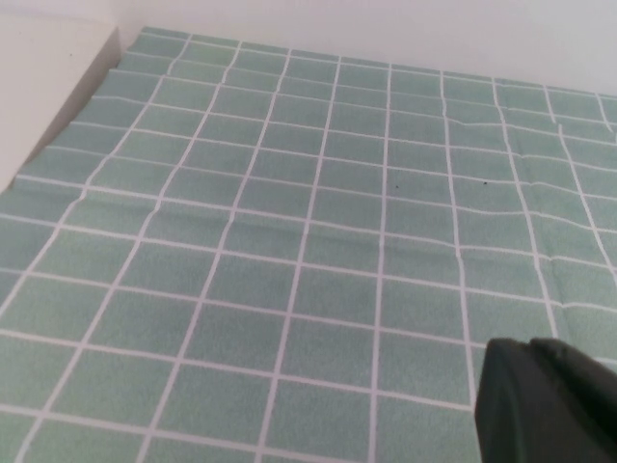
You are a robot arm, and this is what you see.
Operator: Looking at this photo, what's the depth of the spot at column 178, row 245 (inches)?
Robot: Roughly 15.4 in.
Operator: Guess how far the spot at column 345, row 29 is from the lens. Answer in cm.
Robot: Roughly 61.1 cm.
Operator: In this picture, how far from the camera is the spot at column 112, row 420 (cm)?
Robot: Roughly 29.2 cm.
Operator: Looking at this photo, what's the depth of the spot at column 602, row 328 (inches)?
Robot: Roughly 14.2 in.
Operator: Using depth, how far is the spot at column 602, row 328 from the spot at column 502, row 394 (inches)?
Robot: Roughly 11.8 in.
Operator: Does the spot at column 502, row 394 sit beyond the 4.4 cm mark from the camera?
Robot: Yes.
